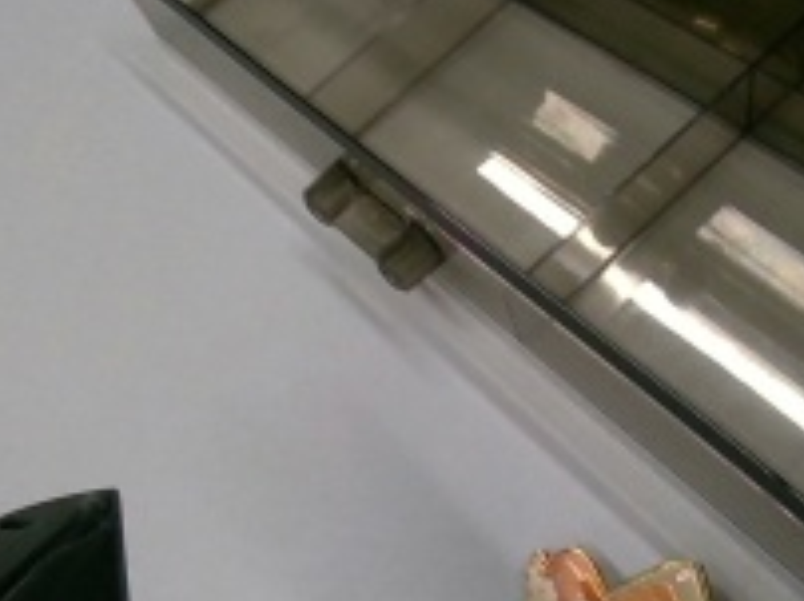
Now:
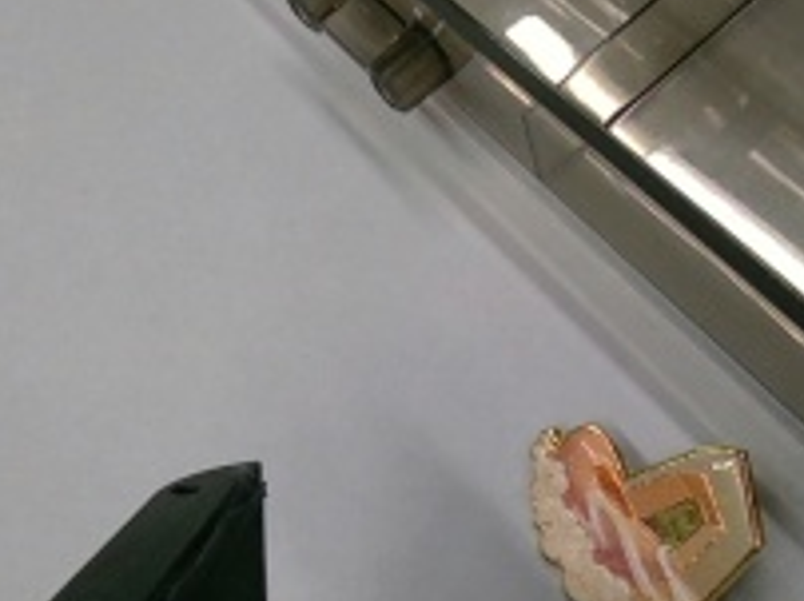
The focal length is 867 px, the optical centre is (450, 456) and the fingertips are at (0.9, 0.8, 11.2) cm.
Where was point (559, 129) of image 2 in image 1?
[530, 305]
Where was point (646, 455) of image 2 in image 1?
[623, 571]
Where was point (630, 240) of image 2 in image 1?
[598, 393]
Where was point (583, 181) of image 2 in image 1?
[555, 344]
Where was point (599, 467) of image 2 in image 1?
[583, 582]
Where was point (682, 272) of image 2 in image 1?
[642, 418]
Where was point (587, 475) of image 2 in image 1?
[573, 590]
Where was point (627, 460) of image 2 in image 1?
[607, 575]
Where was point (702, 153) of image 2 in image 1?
[648, 321]
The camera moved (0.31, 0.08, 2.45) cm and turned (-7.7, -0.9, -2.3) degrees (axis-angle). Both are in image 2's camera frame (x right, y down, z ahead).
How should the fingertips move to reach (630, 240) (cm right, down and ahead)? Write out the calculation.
Same point in image 1: (598, 393)
Lens distortion: small
With the camera's turn undone = (598, 393) rotated by (7.7, 0.9, 2.3) degrees = (620, 280)
Disparity in y = 280 - 240 = 40 px
Pixels from centre = 280 - 456 = -176 px
Depth = (focal length * move down - pixels from centre * move ahead) / disparity = (867 * 0.08 - (-176) * 2.45) / 40 = (69.36 - (-431.2)) / 40 = 500.56 / 40 = 12.5 cm
Right of the camera = (x - centre x) * depth / focal length = (630 - 450) * 12.5 / 867 = 2.6 cm
Down from the camera = (y - centre y) * depth / focal length = (240 - 456) * 12.5 / 867 = -3.1 cm
Offset = (right, down, depth) - fingertips = (2.6, -3.1, 12.5) - (0.9, 0.8, 11.2) = (1.7, -3.9, 1.3) cm
If I closed now, would that point be between the fingertips? no
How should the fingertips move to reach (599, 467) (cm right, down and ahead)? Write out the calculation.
Same point in image 1: (583, 582)
Lens distortion: small
With the camera's turn undone = (583, 582) rotated by (7.7, 0.9, 2.3) degrees = (593, 470)
Disparity in x = 593 - 599 = -6 px, too small to triangulate
Depth by eye: about 12.2 cm
Right of the camera = (x - centre x) * depth / focal length = (599 - 450) * 12.2 / 867 = 2.1 cm
Down from the camera = (y - centre y) * depth / focal length = (467 - 456) * 12.2 / 867 = 0.2 cm
Offset = (right, down, depth) - fingertips = (2.1, 0.2, 12.2) - (0.9, 0.8, 11.2) = (1.2, -0.6, 1.0) cm
If I closed now, would that point be between the fingertips? maybe
